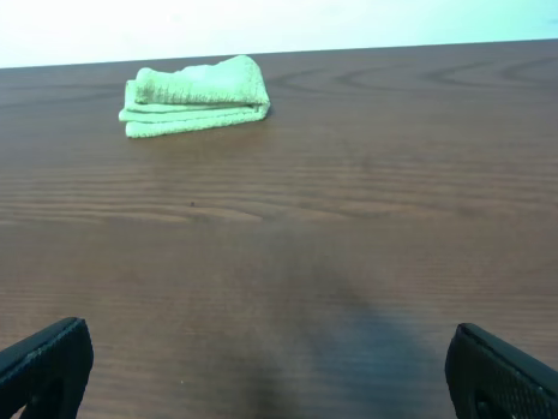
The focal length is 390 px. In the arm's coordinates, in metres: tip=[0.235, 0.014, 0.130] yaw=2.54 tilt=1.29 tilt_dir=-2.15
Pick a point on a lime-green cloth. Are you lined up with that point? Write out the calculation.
Lime-green cloth: at (205, 96)
Where the gripper would land if lowered vertically: below the picture
Error right in the picture: about -0.074 m
Error up in the picture: about 0.340 m
Picture right, in the arm's axes = (cos(yaw), sin(yaw)) = (cos(2.54), sin(2.54)) = (-0.824, 0.566)
Picture up, in the arm's axes = (-sin(yaw), cos(yaw)) = (-0.566, -0.824)
Move = error right * picture right + error up * picture up = -0.074 * (-0.824, 0.566) + 0.340 * (-0.566, -0.824) = (-0.131, -0.322) m
New position = tip + move = (0.235, 0.014) + (-0.131, -0.322) = (0.104, -0.308) m
Distance to move = sqrt((-0.131)^2 + (-0.322)^2) = 0.348 m
Lined up (within 0.02 m)? 0.348 >= 0.02, so no
